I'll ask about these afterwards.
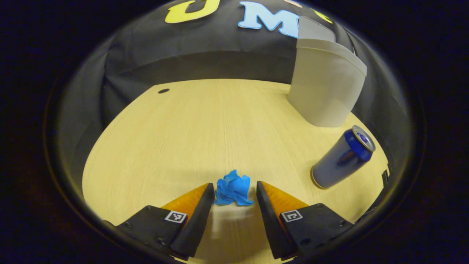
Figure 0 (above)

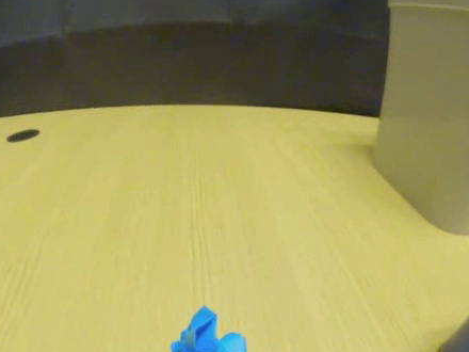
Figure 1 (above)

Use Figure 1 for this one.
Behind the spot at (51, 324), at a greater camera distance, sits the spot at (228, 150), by 279 mm.
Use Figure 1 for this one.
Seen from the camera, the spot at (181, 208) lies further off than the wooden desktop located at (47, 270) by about 91 mm.
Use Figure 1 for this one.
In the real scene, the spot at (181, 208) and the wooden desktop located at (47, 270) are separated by 134 mm, point to point.
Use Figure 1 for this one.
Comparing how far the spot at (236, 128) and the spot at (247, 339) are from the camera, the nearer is the spot at (247, 339).
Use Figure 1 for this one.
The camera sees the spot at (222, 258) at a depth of 244 mm.
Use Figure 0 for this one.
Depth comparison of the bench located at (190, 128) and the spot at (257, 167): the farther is the bench located at (190, 128).
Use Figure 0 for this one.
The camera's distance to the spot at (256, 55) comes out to 469 mm.
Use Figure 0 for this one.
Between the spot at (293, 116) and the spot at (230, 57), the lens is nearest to the spot at (293, 116).
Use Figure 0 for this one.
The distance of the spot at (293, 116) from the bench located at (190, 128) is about 295 mm.
